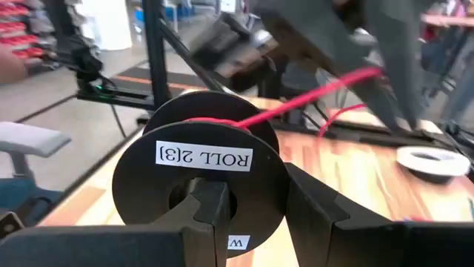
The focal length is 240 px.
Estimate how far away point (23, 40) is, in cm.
280.1
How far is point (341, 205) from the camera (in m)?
0.07
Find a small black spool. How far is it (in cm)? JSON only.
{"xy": [145, 181], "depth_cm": 9.0}
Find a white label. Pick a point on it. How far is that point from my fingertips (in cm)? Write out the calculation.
Where the fingertips would meet: at (258, 174), depth ~ 10.9 cm
White label: at (176, 154), depth ~ 8.6 cm
Forward = object depth - fingertip depth = 8.6 - 10.9 = -2.3 cm
Right of the fingertips ~ -3.1 cm
Down from the fingertips ~ -1.1 cm
Straight-line distance = sqrt(forward**2 + right**2 + down**2) = sqrt((-2.3)**2 + (-3.1)**2 + (-1.1)**2) = 4.0 cm
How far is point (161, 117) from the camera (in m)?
0.11
